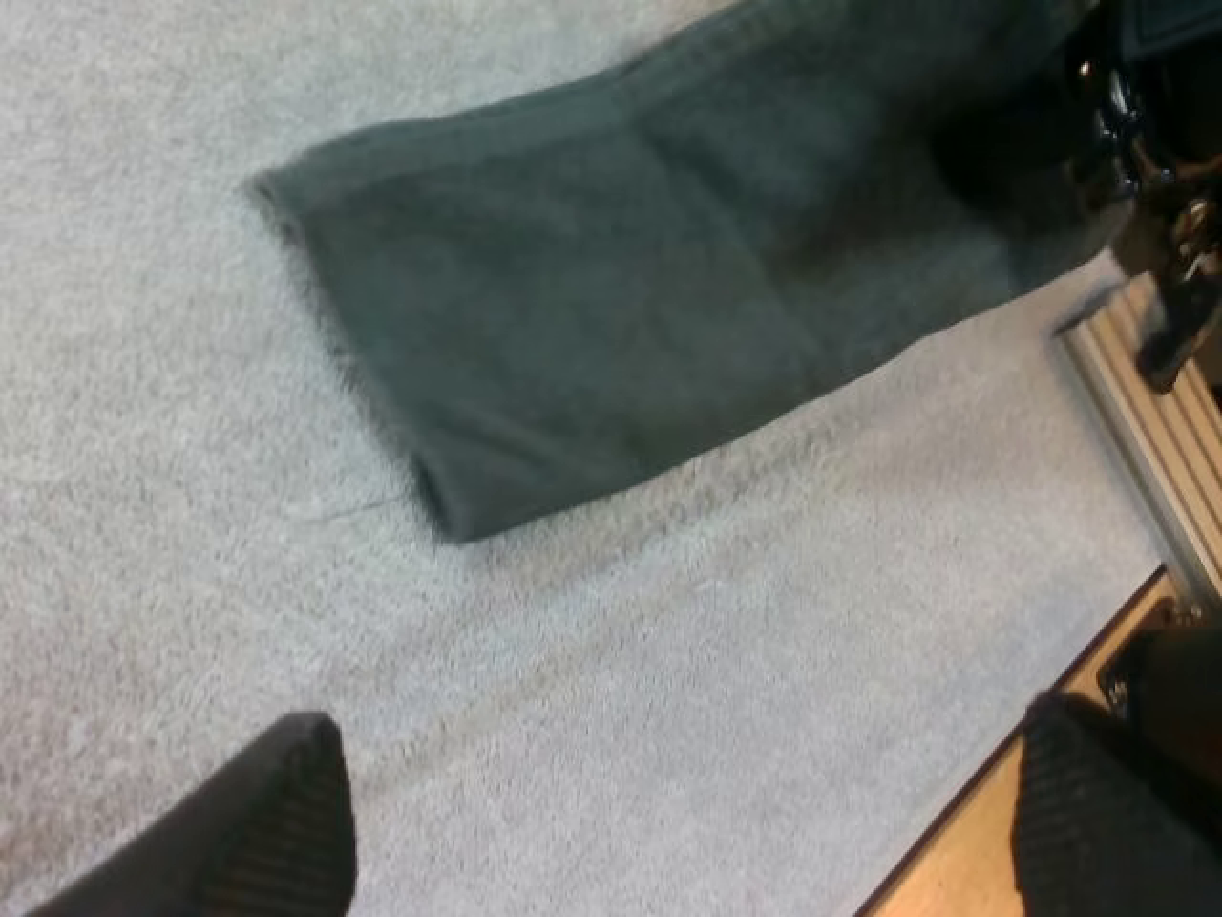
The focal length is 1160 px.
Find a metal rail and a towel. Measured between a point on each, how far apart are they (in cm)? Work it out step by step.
Metal rail: pixel (1146, 421), depth ≈ 55.1 cm
Towel: pixel (611, 285), depth ≈ 40.2 cm
Offset in the image plane ≈ 25.2 cm
Depth offset = 55.1 − 40.2 = 14.9 cm
Total distance = √(offset in the image plane² + depth offset²) = √(25.2² + 14.9²) = 29.3 cm
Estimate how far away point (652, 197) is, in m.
0.419
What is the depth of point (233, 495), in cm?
31.6
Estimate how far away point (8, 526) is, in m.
0.284
